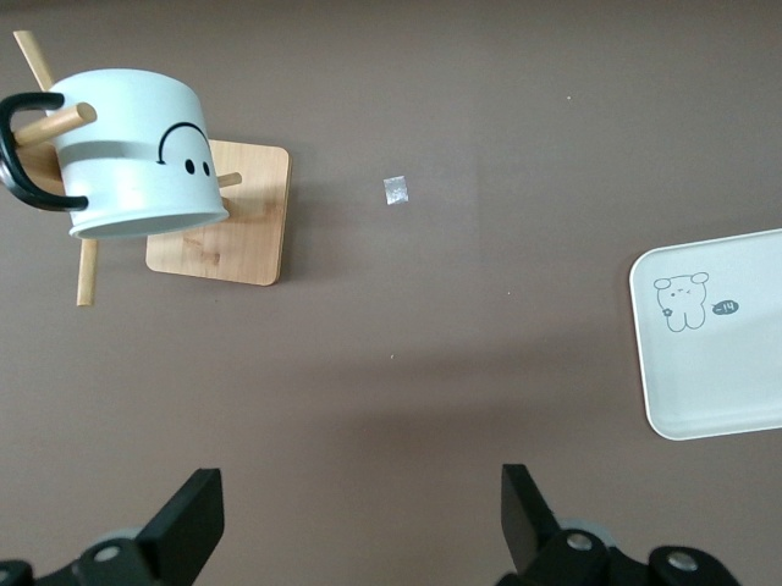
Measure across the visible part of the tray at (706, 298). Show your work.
Actual size: about 21.7 cm
Edge pixels: (703, 242), (727, 433)
Size in pixels = sqrt((727 - 703)^2 + (433 - 242)^2) = 193 px
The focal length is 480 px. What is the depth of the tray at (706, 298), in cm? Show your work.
Distance = focal length * actual size / size in pixels = 480 * 21.7 / 193 = 54.0 cm
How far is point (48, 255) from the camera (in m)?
0.584
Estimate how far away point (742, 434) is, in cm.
53.2
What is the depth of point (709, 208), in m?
0.519
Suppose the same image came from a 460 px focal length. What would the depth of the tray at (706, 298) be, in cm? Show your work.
Distance = focal length * actual size / size in pixels = 460 * 21.7 / 193 = 51.7 cm
